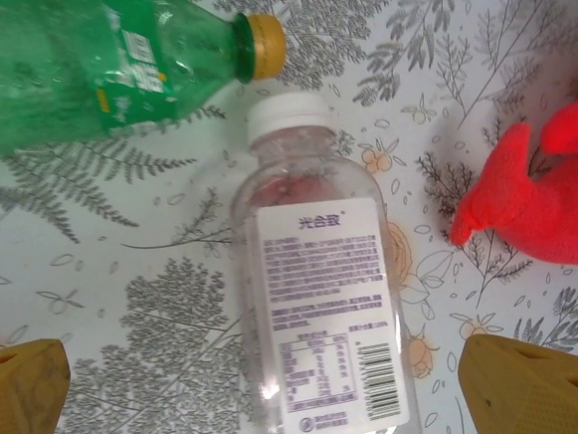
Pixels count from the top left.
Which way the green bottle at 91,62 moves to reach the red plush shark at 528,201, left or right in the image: right.
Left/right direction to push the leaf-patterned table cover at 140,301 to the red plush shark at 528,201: right.
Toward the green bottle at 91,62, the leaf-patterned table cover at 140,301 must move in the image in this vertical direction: up.
